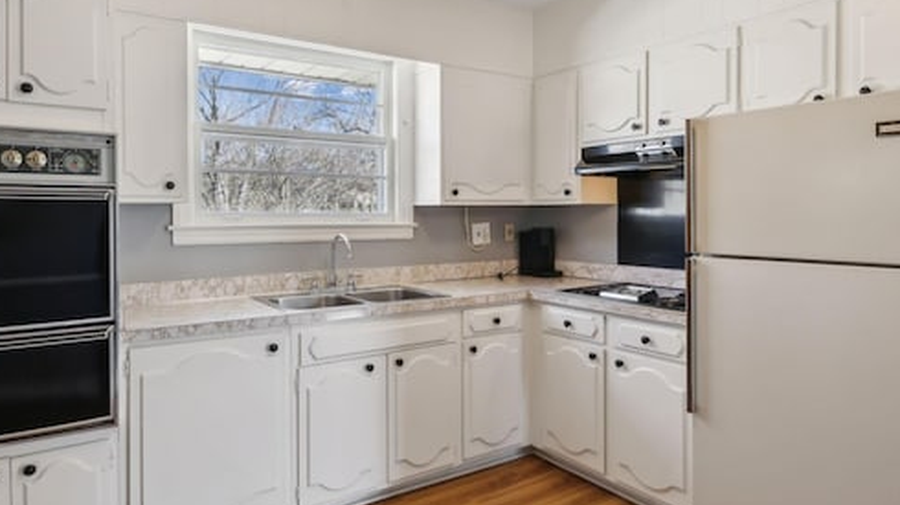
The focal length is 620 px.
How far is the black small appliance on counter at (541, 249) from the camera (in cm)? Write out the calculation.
Edge pixels: (539, 226), (539, 277)
Real size: about 30.6 cm
Apparent size = 277 - 226 = 51 px
Distance = focal length * real size / apparent size = 620 * 30.6 / 51 = 372.0 cm
